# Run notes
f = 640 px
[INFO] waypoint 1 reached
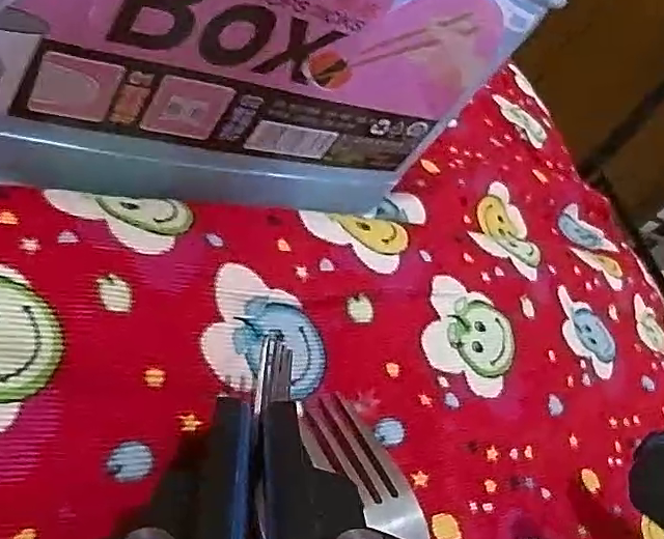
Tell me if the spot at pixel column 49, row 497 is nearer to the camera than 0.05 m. No
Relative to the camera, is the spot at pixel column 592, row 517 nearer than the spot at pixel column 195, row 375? No
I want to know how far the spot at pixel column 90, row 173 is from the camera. Approximately 0.155 m
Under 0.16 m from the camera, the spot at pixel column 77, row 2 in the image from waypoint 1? Yes
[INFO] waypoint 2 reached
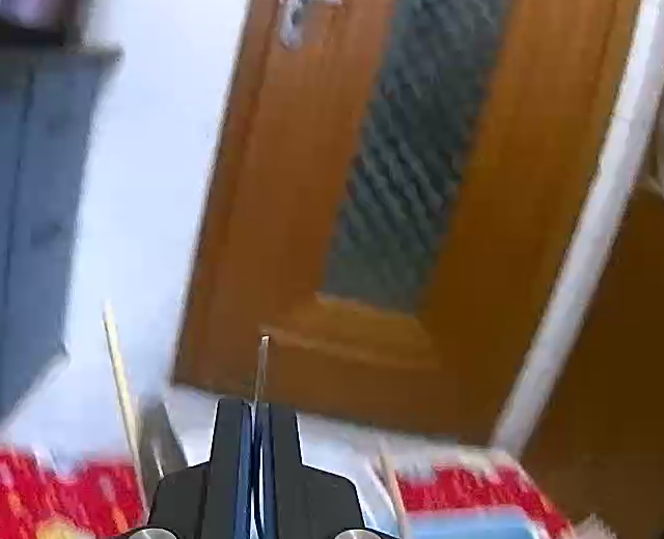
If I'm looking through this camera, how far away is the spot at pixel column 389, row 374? Approximately 1.600 m
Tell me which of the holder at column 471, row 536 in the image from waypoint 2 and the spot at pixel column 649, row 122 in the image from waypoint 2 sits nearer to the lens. The holder at column 471, row 536 in the image from waypoint 2
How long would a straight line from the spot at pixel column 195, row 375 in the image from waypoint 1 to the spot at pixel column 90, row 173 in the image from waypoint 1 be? Approximately 0.059 m
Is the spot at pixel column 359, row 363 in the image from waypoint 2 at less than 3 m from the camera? Yes
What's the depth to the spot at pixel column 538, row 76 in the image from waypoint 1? Approximately 1.069 m
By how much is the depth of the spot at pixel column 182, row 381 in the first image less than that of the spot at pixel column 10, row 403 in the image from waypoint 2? 1.109 m
